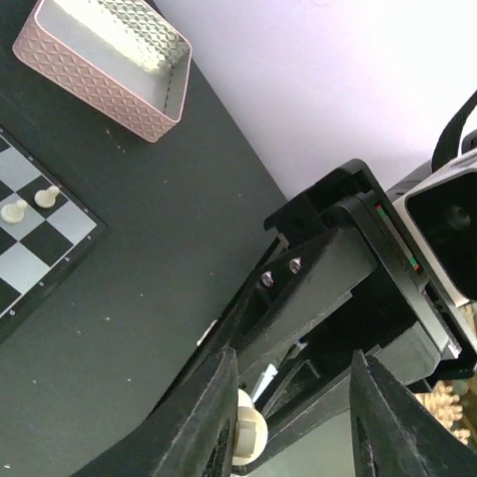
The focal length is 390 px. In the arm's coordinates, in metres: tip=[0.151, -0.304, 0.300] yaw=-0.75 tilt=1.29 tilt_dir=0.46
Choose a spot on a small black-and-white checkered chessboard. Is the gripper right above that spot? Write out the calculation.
Small black-and-white checkered chessboard: pixel (22, 259)
Going straight down, the gripper lands: left of the image
Error right in the image ≈ -0.017 m (as if seen from straight overhead; perspective puts the point's pixel right of the landing spot)
Error up in the image ≈ 0.146 m
Image right, in the arm's axes = (cos(yaw), sin(yaw)) = (cos(-0.75), sin(-0.75)) = (0.732, -0.682)
Image up, in the arm's axes = (-sin(yaw), cos(yaw)) = (0.682, 0.732)
Move = error right × image right + error up × image up = -0.017 × (0.732, -0.682) + 0.146 × (0.682, 0.732) = (0.087, 0.118) m
New position = tip + move = (0.151, -0.304) + (0.087, 0.118) = (0.238, -0.186) m
Distance to move = √(0.087² + 0.118²) = 0.147 m
Lined up (within 0.02 m)? 0.147 ≥ 0.02, so no
